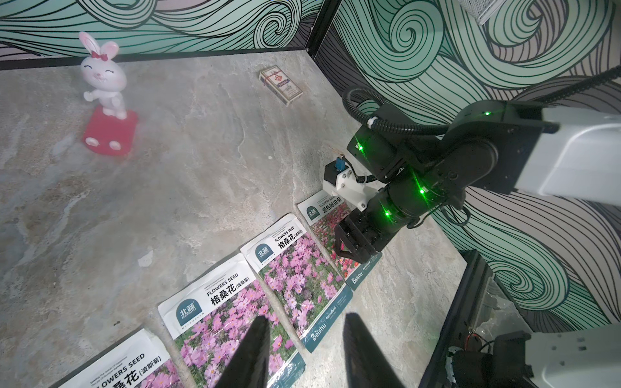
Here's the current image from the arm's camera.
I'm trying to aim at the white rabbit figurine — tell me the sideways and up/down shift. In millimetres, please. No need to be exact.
Left 246 millimetres / up 95 millimetres
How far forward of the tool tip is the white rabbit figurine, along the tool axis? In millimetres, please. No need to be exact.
236 millimetres
